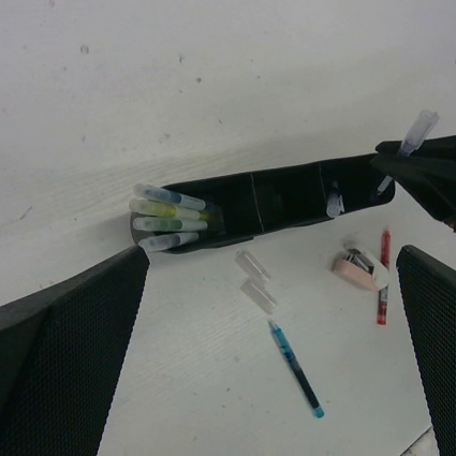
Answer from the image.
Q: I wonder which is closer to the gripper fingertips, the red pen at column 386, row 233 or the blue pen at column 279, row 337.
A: the blue pen
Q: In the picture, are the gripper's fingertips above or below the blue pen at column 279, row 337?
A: above
